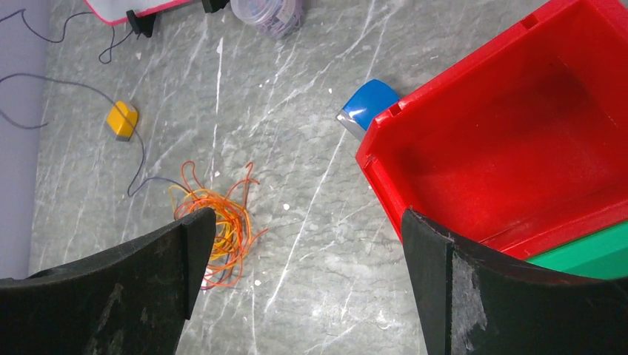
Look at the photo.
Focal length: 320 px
- Length of the straight line joining the red bin near (x=518, y=148) and the spot at (x=384, y=330)?
Options: 12.4 centimeters | 19.2 centimeters
- 19.2 centimeters
- depth from camera for the red bin near (x=518, y=148)
Options: 24.6 centimeters | 17.3 centimeters
- 24.6 centimeters
- The spot at (x=167, y=252) is how far from the camera?
Options: 10.3 centimeters | 20.4 centimeters
- 10.3 centimeters
- Report the point-to-point distance between the spot at (x=515, y=85) and the spot at (x=167, y=252).
Options: 26.5 centimeters | 15.9 centimeters
- 26.5 centimeters
- Tell me the distance between the camera and the spot at (x=515, y=85).
Options: 11.9 centimeters | 24.7 centimeters
- 24.7 centimeters
